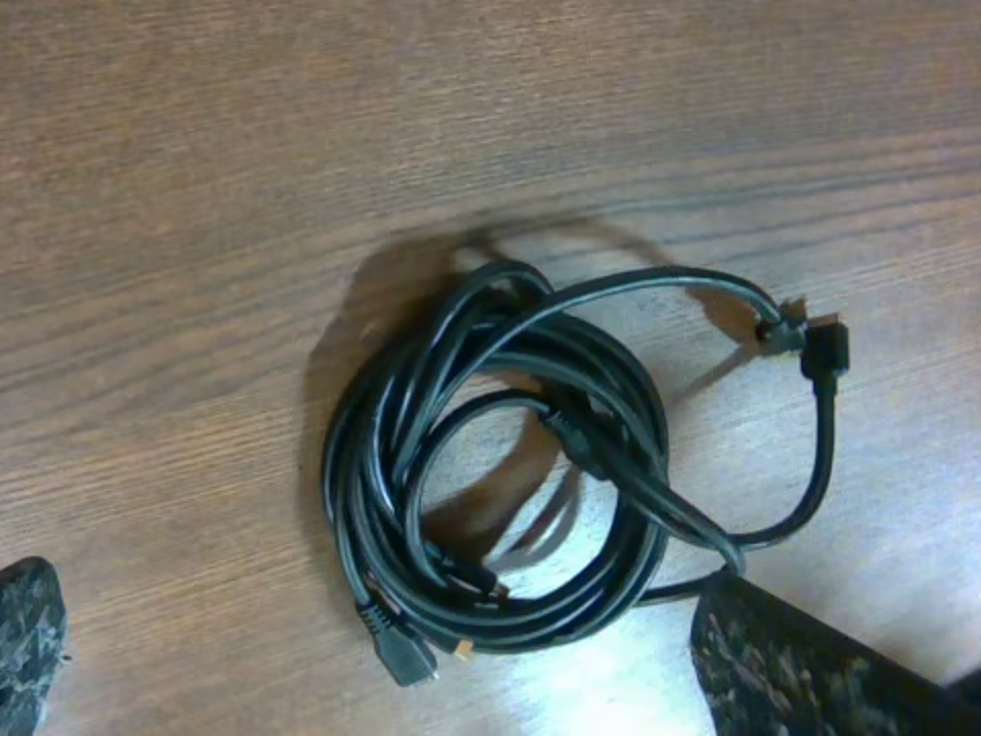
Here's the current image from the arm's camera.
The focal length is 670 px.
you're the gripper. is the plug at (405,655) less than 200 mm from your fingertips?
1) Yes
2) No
1

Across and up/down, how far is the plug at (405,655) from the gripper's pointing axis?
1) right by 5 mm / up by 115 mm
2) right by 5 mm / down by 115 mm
2

